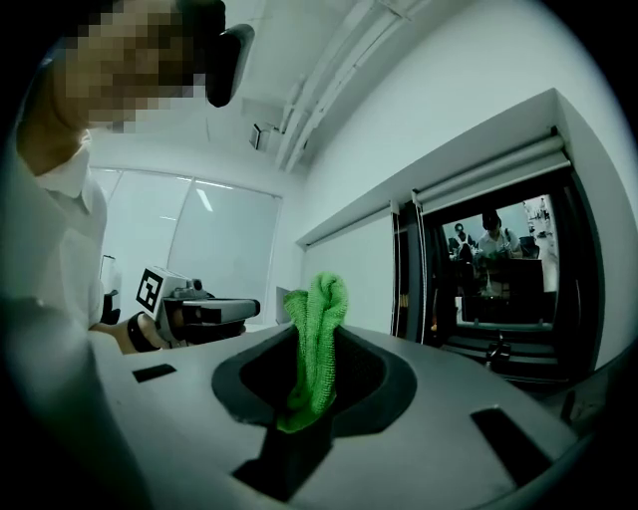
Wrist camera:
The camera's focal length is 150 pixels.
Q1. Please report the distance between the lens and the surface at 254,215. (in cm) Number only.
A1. 171.8

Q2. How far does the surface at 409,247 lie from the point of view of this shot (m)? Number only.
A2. 0.723

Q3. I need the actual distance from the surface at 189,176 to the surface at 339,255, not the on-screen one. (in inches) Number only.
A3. 77.7

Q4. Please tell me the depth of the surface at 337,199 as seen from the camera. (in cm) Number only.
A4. 104.3

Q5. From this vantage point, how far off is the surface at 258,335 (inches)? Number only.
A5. 3.0

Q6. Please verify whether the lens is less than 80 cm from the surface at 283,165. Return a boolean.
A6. False

